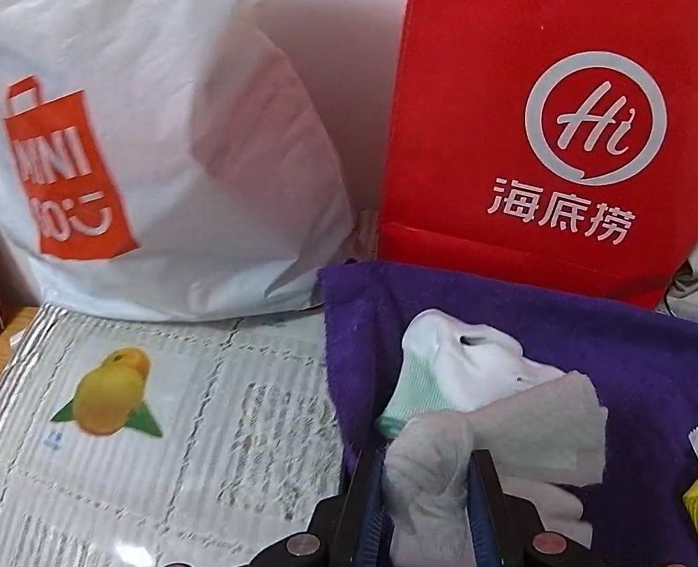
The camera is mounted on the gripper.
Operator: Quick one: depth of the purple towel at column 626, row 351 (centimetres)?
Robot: about 26.7 centimetres
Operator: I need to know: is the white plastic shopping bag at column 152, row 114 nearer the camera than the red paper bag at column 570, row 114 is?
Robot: yes
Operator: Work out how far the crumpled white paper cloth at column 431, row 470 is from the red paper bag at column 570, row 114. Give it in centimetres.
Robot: about 20.0 centimetres
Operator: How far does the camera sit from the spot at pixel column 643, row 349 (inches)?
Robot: about 10.5 inches
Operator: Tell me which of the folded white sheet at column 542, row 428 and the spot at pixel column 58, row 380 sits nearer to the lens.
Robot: the folded white sheet at column 542, row 428
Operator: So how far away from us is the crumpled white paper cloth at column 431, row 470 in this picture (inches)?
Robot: about 4.3 inches
